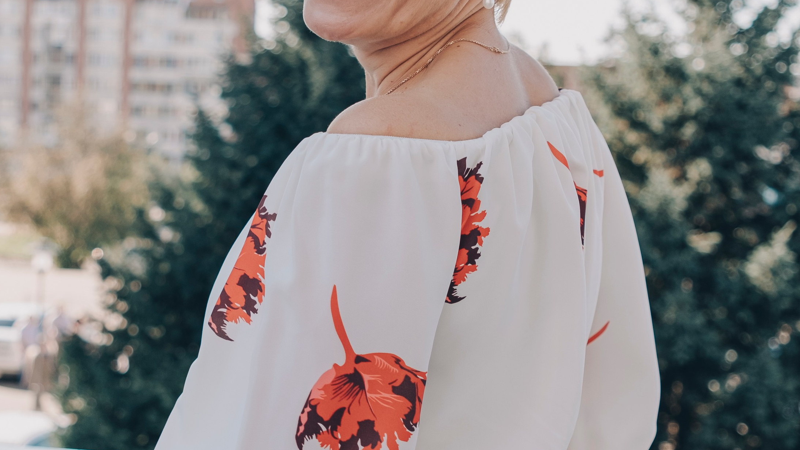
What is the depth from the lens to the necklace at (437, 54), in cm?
119.0
